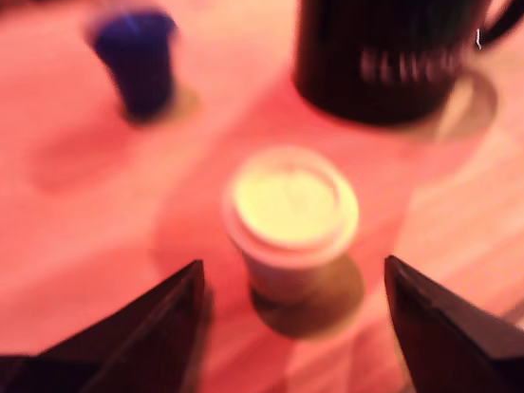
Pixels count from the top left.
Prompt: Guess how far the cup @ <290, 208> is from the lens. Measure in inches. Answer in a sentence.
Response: The cup @ <290, 208> sits 4.4 inches from the camera.

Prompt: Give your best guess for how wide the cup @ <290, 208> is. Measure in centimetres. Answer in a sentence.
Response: A gripper closing on the cup @ <290, 208> needs an opening of about 3.6 centimetres.

